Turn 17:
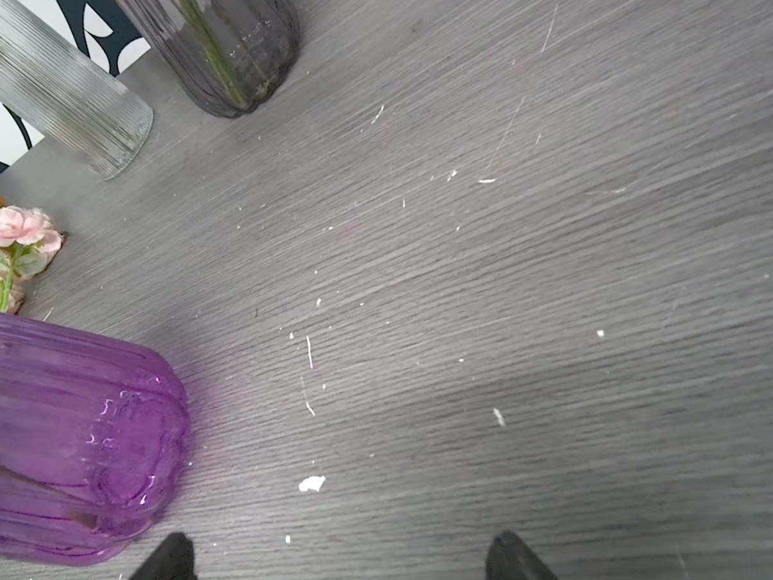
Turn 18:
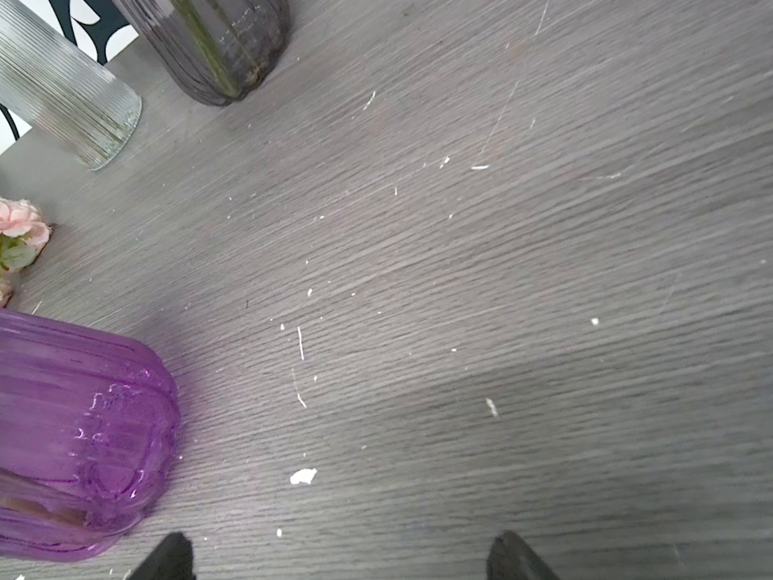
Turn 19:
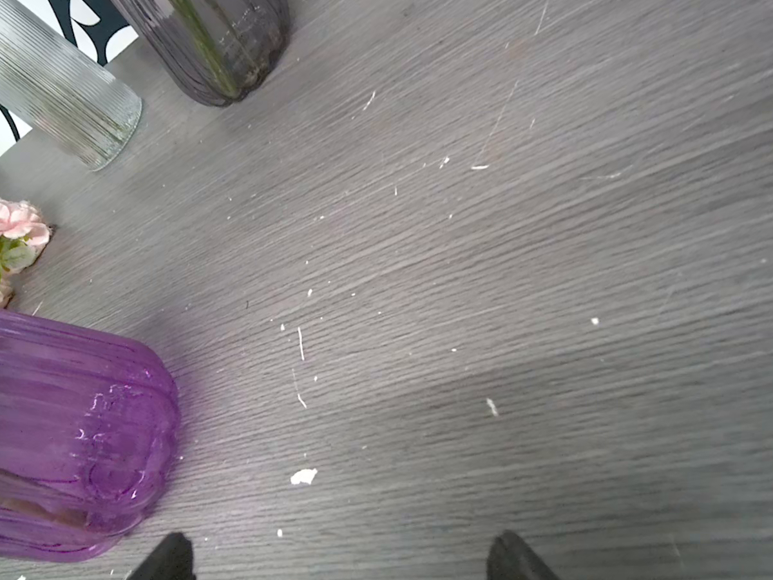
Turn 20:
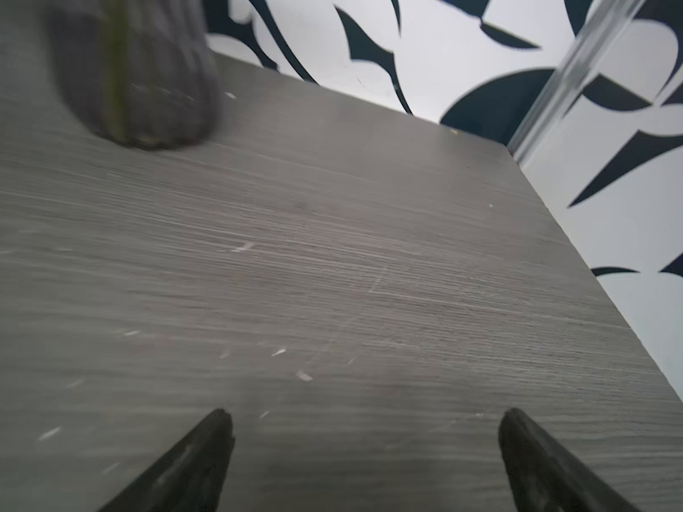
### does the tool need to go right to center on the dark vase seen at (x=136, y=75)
No

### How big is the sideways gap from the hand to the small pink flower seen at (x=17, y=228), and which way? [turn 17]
Left 11.9 inches

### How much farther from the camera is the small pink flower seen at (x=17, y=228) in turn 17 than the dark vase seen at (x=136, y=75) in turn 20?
7.9 inches

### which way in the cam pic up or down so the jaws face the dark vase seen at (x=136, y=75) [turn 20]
Up

